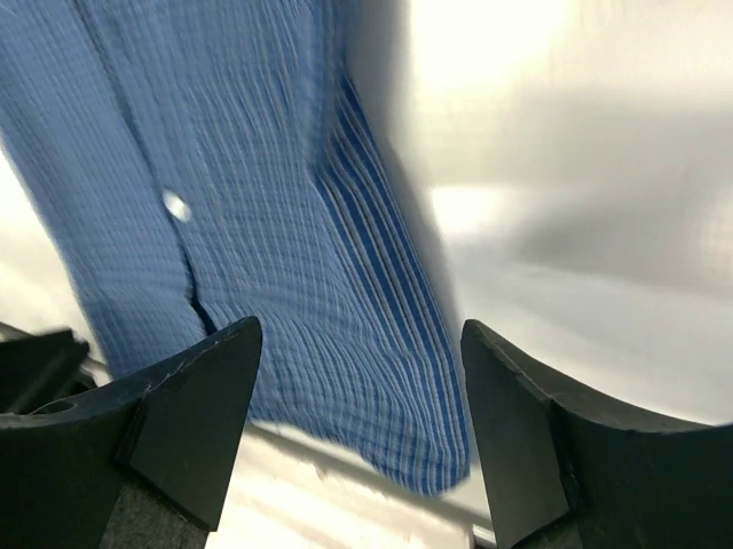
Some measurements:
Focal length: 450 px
How far is the shirt at 265,207 from me, looking through this camera? A rough figure will do. Don't use digits.
Two hundred nine millimetres
I want to know how far pixel 455,130 is from the camera. A rough figure will do. Don't use digits.
One hundred fifty-two millimetres
Which is the more faraway one, pixel 422,73 or pixel 160,146?
Pixel 160,146
From the camera, how far is pixel 566,287? A rough figure will do. Don't use digits.
One hundred sixty-one millimetres
